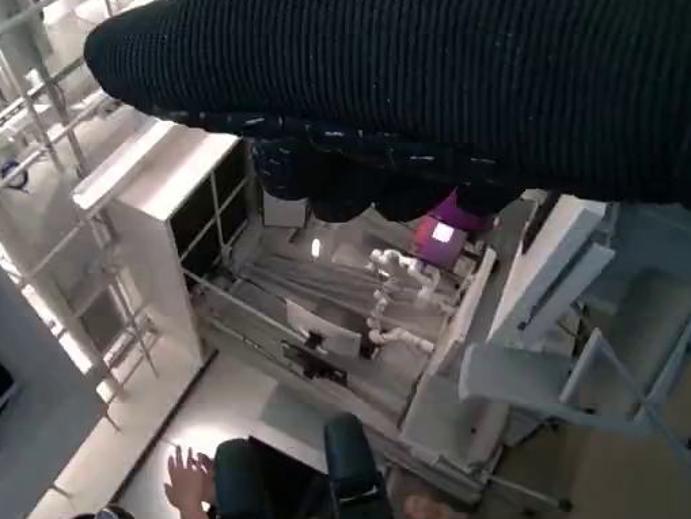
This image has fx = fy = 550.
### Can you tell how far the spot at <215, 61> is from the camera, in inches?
3.1 in

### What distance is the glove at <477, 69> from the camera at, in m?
0.066 m

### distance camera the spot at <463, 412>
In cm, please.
253.3 cm

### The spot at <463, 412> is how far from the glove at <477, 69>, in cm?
262.8 cm

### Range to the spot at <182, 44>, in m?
0.079 m

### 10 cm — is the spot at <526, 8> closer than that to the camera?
yep

